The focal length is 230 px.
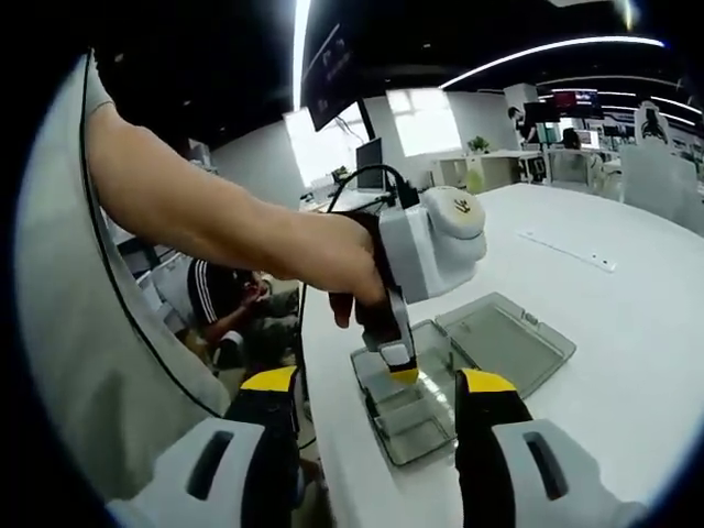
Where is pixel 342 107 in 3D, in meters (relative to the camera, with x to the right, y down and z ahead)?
(-0.114, -0.654, 0.776)

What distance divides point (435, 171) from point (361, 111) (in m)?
4.106

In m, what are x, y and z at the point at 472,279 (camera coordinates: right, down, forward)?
(0.197, 0.023, 0.421)

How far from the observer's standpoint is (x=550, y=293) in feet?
1.014

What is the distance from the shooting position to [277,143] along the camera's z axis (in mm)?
3599

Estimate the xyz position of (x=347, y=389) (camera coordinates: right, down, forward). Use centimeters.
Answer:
(-3.2, 16.4, 28.1)

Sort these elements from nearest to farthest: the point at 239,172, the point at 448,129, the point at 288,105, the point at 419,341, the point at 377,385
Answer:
the point at 377,385 → the point at 419,341 → the point at 288,105 → the point at 239,172 → the point at 448,129

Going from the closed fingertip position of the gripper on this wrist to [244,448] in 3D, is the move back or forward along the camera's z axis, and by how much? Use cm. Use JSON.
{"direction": "back", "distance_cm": 8.3}

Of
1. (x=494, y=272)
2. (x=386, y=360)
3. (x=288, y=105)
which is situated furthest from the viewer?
(x=288, y=105)

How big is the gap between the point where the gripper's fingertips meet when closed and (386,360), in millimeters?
66

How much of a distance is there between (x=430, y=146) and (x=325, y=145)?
2259mm

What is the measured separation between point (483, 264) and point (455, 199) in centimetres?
36.5

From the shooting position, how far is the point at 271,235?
5.57 inches

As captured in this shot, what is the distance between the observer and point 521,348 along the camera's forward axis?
23.1 centimetres

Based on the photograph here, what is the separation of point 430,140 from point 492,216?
458.3 centimetres

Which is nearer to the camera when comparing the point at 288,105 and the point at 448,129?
the point at 288,105

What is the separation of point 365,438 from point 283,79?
406.2cm

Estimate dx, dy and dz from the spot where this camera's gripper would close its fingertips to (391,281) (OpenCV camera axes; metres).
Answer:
(0.003, -0.046, 0.038)

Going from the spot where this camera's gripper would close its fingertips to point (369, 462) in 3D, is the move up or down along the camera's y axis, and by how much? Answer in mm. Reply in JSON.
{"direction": "down", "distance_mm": 148}

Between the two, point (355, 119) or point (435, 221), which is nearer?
point (435, 221)

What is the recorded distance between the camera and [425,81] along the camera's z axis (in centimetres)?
369.1

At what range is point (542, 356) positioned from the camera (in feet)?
0.671

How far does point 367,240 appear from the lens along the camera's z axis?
0.558 ft

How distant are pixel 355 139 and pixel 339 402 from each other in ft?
14.345

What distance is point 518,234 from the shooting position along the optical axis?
0.525 m

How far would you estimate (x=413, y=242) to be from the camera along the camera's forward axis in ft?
0.488

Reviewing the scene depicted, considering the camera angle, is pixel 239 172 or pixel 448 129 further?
pixel 448 129
